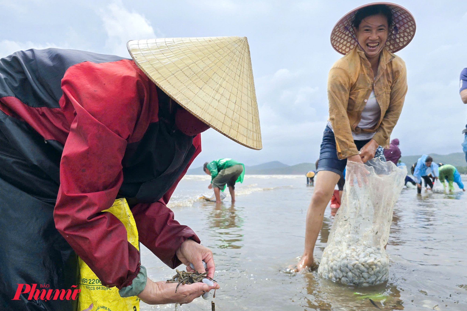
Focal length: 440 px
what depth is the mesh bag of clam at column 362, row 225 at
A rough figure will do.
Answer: 6 feet
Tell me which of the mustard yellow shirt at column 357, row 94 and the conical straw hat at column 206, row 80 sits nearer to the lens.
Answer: The conical straw hat
